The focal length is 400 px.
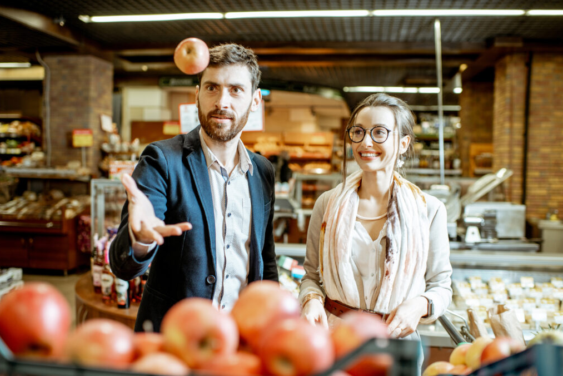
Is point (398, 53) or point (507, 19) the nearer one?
point (507, 19)

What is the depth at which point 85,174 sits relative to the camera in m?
6.68

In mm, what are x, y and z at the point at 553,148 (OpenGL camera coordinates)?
(4602, 673, -6752)

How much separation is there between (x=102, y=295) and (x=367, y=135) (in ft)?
7.54

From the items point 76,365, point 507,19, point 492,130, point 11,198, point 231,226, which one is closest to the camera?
point 76,365

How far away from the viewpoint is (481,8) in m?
5.28

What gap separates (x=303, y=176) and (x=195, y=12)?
8.94 ft

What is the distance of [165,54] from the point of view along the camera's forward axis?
7.81 meters

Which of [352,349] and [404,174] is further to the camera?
[404,174]

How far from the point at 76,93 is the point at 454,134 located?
9008mm

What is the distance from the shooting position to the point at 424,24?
5910 millimetres

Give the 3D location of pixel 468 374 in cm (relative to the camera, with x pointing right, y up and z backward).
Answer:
(30, -30, -64)

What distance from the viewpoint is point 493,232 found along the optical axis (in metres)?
3.41

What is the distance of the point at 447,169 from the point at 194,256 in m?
9.35

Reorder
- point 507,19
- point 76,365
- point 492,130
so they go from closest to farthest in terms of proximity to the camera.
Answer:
point 76,365 → point 507,19 → point 492,130

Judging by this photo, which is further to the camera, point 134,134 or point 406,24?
point 134,134

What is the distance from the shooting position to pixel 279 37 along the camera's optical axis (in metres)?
6.62

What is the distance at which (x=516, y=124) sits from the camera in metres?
6.85

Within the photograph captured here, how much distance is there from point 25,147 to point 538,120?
9.31 m

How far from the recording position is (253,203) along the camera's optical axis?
57.5 inches

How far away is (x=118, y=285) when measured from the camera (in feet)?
8.56

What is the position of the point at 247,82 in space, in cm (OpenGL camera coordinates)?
(-12, 37, -140)

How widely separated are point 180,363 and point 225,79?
41.4 inches
